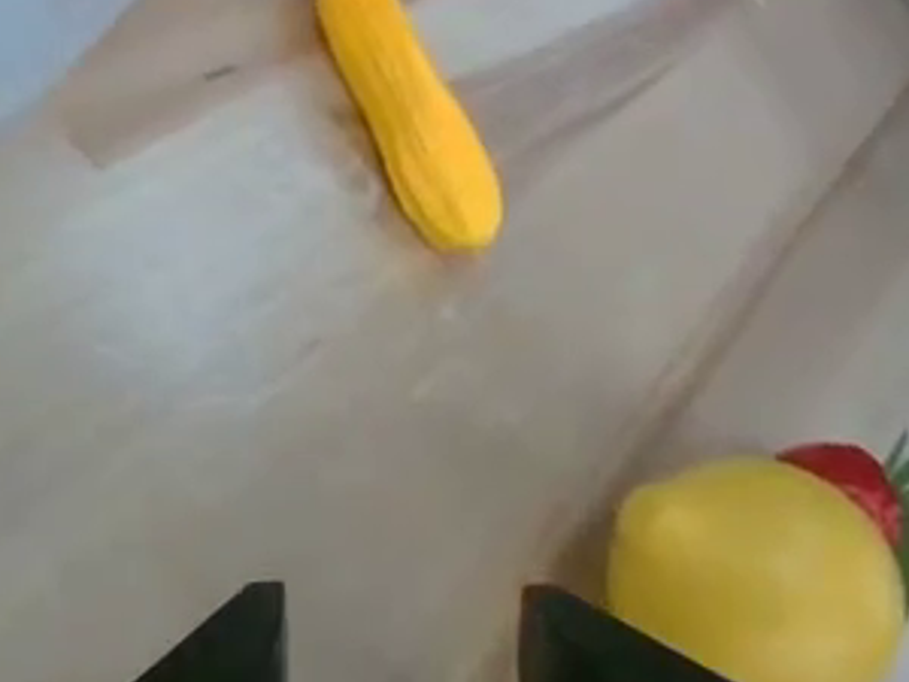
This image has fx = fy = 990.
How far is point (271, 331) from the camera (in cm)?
15.7
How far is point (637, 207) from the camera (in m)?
0.22
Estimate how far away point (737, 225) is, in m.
0.24
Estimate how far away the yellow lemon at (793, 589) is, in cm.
15.7
